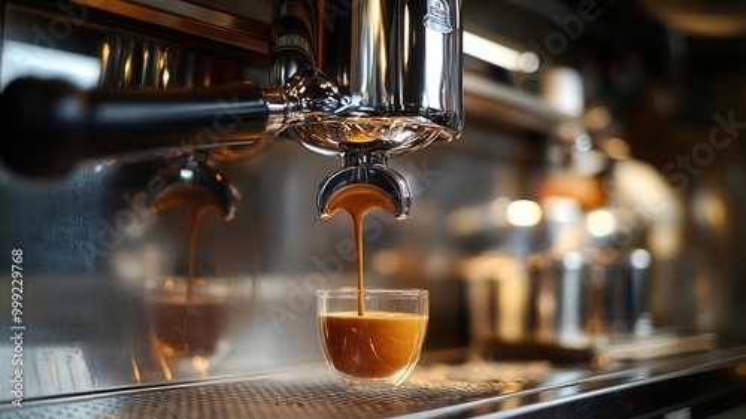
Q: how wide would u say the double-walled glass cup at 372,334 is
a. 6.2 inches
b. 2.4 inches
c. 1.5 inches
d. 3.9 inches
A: b. 2.4 inches
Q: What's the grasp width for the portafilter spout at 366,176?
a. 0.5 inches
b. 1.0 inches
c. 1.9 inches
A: c. 1.9 inches
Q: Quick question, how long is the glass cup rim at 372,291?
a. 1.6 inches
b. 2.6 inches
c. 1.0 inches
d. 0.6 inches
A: b. 2.6 inches
